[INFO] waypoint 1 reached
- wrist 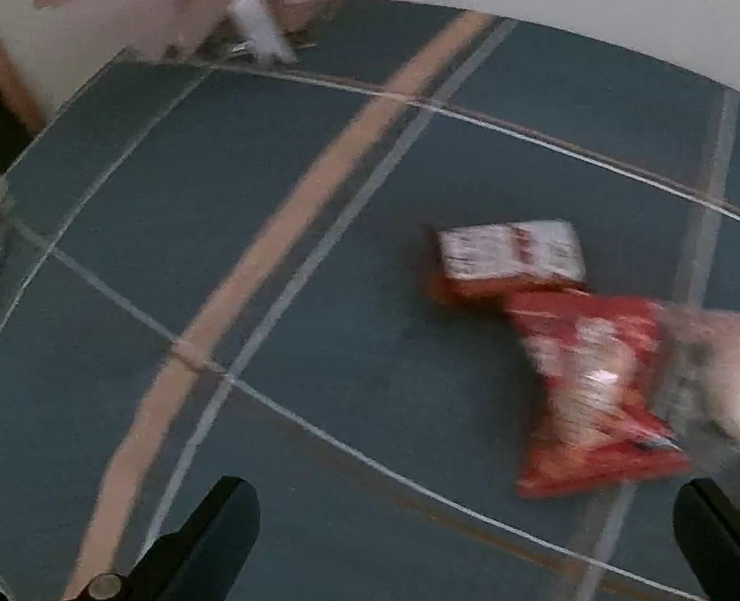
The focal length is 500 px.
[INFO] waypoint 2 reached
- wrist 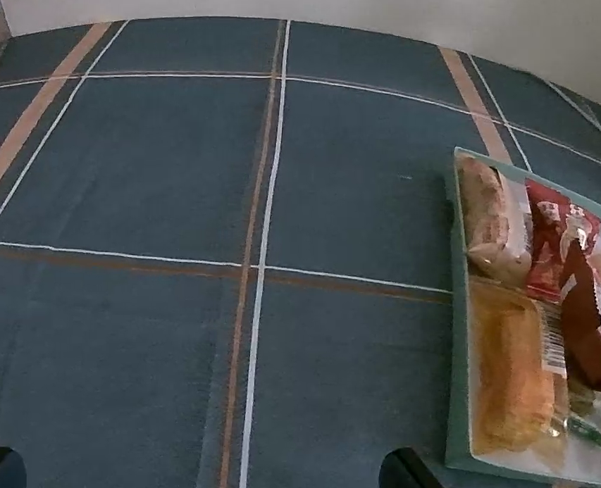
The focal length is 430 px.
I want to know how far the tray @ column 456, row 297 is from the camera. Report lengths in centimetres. Roughly 26.3 cm.
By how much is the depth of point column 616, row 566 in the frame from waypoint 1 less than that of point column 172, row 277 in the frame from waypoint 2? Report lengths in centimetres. 8.0 cm.
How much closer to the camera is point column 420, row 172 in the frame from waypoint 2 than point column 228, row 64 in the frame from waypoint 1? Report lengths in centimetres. 7.5 cm.
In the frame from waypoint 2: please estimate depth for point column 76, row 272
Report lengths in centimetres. Roughly 24.6 cm.
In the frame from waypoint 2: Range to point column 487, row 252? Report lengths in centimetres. Roughly 24.8 cm.
